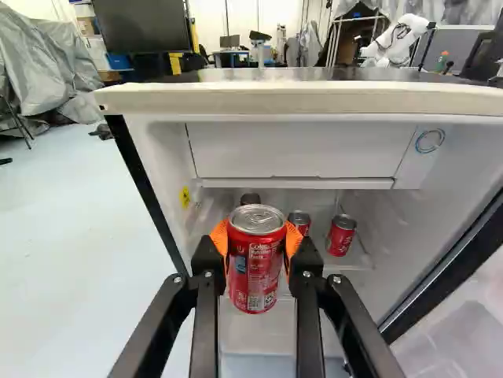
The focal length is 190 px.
Based on this photo, what's the distance between the red drink can at x=339, y=238 and the silver lid at x=343, y=220?
Options: 21 mm | 42 mm
42 mm
What's your best estimate of how long the red drink can at x=339, y=238 is?
Options: 50 mm | 105 mm | 24 mm | 222 mm
105 mm
distance camera the silver lid at x=343, y=220
Options: 806 mm | 449 mm
449 mm
